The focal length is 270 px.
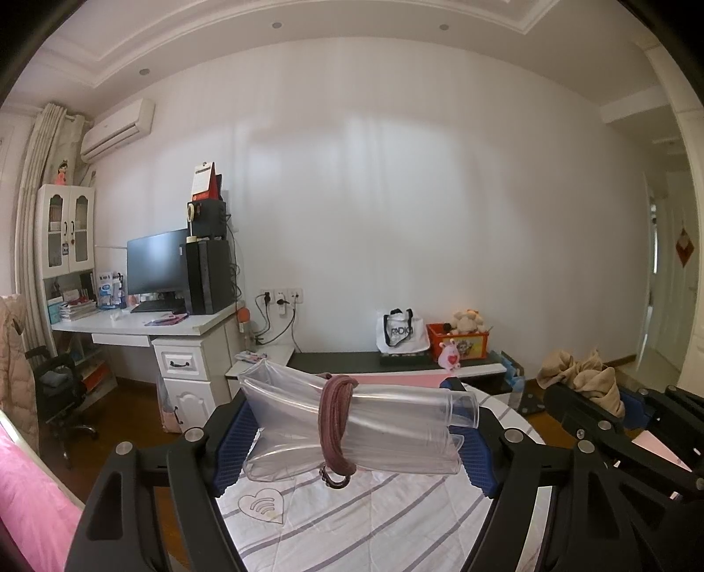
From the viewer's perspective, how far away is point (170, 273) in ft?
4.639

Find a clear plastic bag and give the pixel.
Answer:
(352, 422)

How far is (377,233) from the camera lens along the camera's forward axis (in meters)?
1.534

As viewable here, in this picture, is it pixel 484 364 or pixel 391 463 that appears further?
pixel 484 364

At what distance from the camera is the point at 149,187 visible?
1.433 m

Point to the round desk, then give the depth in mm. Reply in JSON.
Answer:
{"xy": [352, 528], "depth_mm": 257}

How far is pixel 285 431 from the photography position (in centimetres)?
9.8

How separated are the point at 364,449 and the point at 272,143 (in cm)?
175.7

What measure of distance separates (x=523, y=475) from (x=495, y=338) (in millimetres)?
1869

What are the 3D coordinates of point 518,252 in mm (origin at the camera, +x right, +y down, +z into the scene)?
(1097, -363, 1559)

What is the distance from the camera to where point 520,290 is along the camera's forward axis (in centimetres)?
161.1

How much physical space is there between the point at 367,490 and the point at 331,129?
1.713 meters

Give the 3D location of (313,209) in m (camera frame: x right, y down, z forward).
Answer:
(-0.222, -0.565, 1.500)

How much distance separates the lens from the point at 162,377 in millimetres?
1227

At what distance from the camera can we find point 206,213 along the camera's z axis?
1.231 metres

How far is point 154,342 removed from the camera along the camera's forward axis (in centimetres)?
106.3

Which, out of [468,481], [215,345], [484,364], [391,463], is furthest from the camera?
[484,364]

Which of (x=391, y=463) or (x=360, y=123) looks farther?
(x=360, y=123)

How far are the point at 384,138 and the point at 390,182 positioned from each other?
0.947 ft
